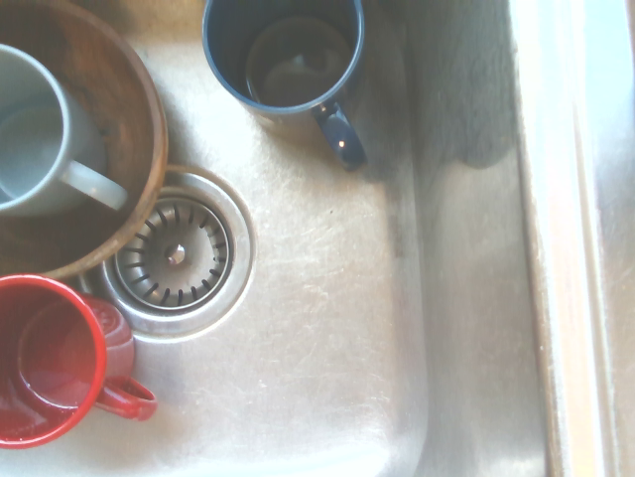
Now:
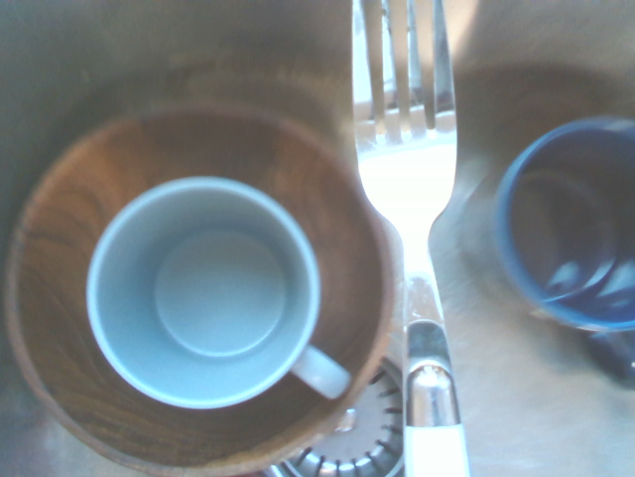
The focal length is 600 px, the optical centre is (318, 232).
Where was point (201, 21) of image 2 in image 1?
out of view
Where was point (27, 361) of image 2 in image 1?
out of view
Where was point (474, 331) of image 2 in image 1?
[262, 164]
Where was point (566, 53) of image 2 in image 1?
out of view
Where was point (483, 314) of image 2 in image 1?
[269, 150]
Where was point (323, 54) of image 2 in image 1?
out of view
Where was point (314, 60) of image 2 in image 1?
out of view
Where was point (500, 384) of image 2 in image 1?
[287, 200]
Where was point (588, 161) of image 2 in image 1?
out of view
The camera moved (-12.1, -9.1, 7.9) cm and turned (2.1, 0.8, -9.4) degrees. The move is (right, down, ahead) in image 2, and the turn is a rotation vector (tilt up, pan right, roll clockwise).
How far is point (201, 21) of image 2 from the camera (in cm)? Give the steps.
In image 1: out of view, so can't triangulate
Estimated depth ≈ 29.9 cm
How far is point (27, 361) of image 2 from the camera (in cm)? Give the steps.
In image 1: out of view, so can't triangulate
Estimated depth ≈ 25.0 cm
